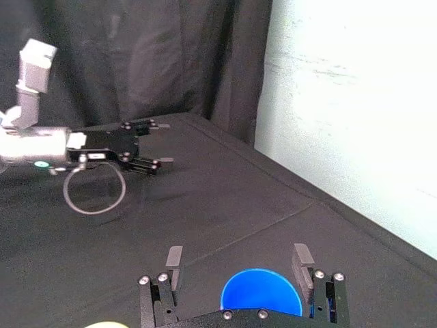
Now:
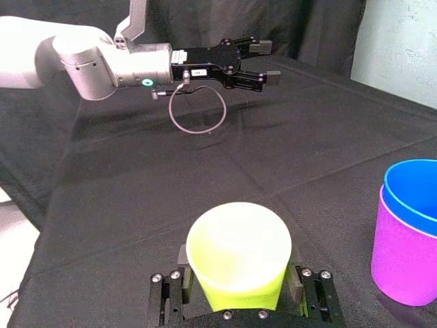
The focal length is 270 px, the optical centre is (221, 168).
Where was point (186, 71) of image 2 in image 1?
[82, 155]
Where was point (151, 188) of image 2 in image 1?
[38, 276]
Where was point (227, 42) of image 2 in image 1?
[127, 126]
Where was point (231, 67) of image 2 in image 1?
[127, 154]
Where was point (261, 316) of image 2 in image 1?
on the gripper
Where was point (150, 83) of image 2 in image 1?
[44, 164]
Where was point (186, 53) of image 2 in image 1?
[84, 136]
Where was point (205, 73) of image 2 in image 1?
[103, 156]
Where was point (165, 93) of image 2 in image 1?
[64, 169]
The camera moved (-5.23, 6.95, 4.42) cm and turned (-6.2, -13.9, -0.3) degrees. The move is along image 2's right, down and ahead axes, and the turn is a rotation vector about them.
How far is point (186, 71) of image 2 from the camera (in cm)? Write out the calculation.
Match in image 1: (82, 155)
Lens distortion: small
With the camera's turn undone = (82, 155) rotated by (6.2, 13.9, 0.3) degrees = (156, 127)
Parallax in y = 127 - 71 = 56 px
Pixels from centre = 127 - 168 = -41 px
Depth = (focal length × move down - pixels from centre × move ahead) / parallax = (270 × 6.95 - (-41) × 4.42) / 56 = (1876.5 - (-181.22)) / 56 = 2057.72 / 56 = 36.7 cm
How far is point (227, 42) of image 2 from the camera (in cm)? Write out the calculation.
Match in image 1: (127, 126)
Lens distortion: small
With the camera's turn undone = (127, 126) rotated by (6.2, 13.9, 0.3) degrees = (195, 98)
Parallax in y = 98 - 42 = 56 px
Pixels from centre = 98 - 168 = -70 px
Depth = (focal length × move down - pixels from centre × move ahead) / parallax = (270 × 6.95 - (-70) × 4.42) / 56 = (1876.5 - (-309.4)) / 56 = 2185.9 / 56 = 39.0 cm
